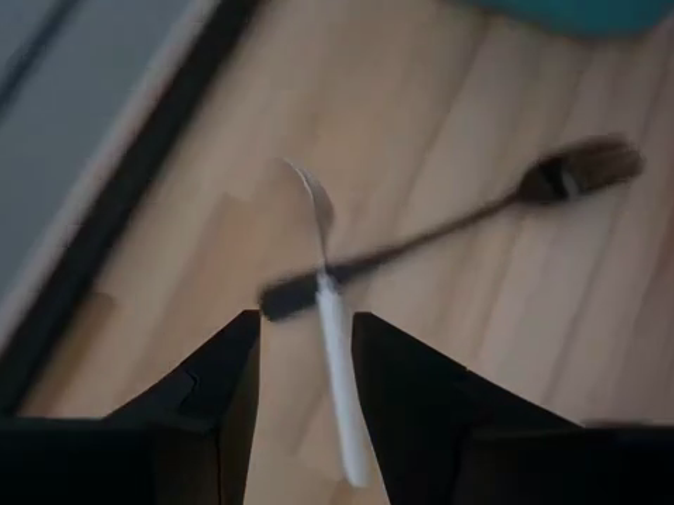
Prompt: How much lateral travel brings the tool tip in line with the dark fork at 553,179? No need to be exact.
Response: Best guess: 12 cm right.

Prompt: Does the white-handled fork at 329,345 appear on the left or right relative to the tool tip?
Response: The answer is right.

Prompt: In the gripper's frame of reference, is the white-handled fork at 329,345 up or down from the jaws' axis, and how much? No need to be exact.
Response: It's 6 cm down in the gripper's frame.

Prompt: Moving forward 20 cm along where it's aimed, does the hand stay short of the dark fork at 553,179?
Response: No.

